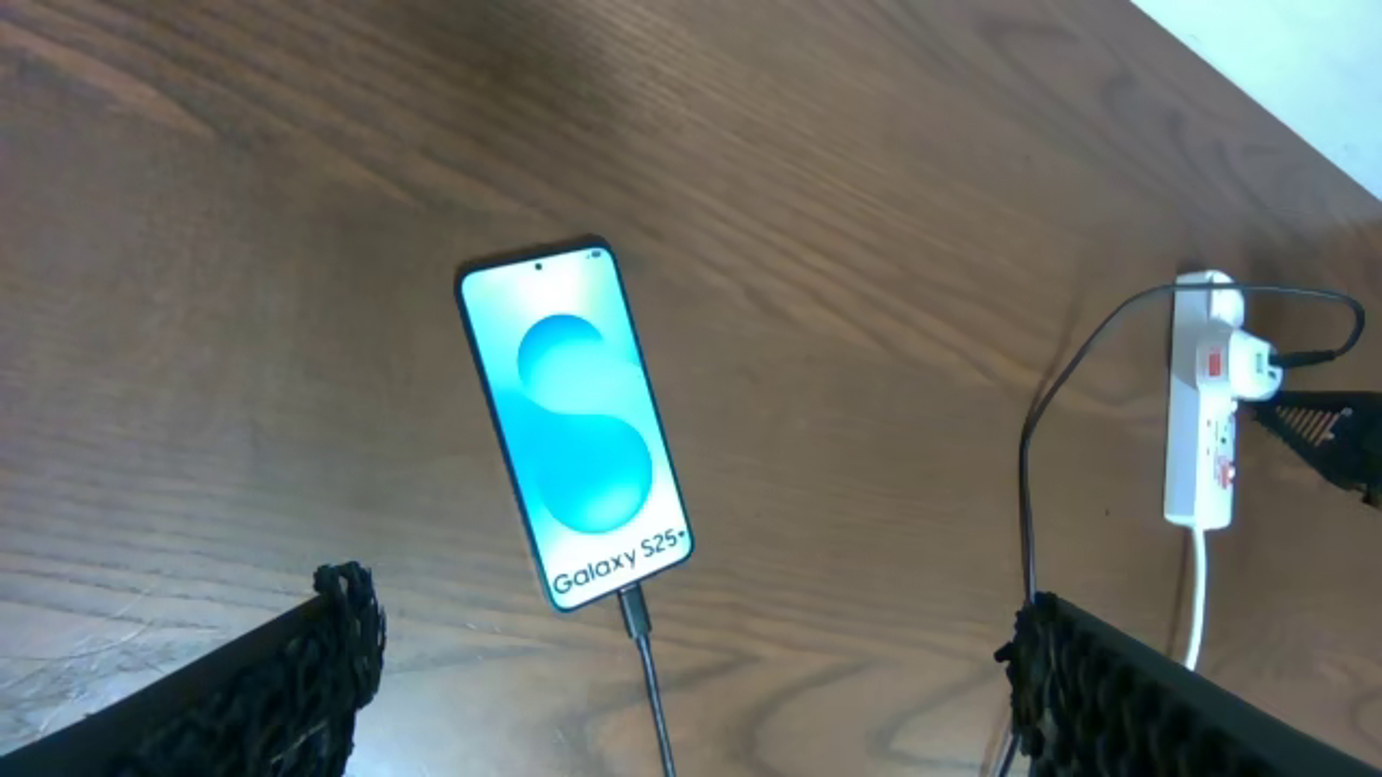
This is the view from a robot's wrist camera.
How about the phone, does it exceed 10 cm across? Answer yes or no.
No.
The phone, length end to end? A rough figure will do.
Probably 16 cm.
